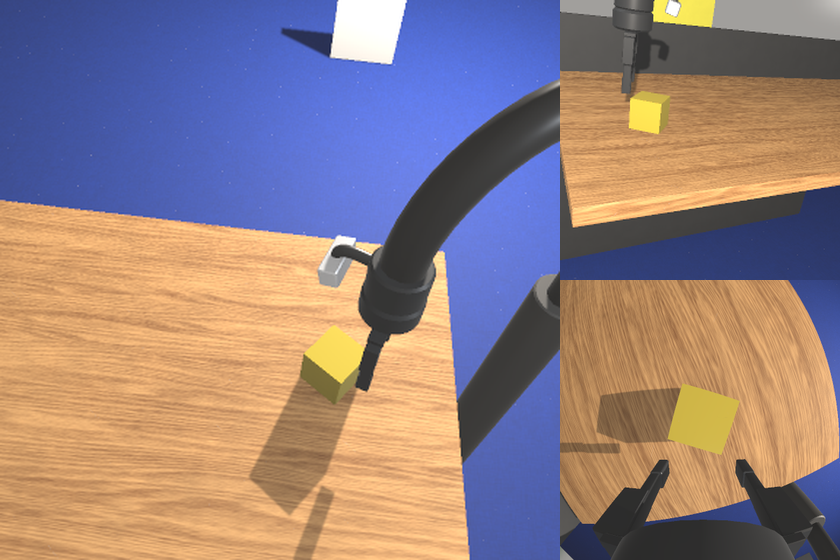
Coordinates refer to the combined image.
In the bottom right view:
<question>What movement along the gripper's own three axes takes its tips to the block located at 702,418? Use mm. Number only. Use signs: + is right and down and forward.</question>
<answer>+1, -48, +16</answer>
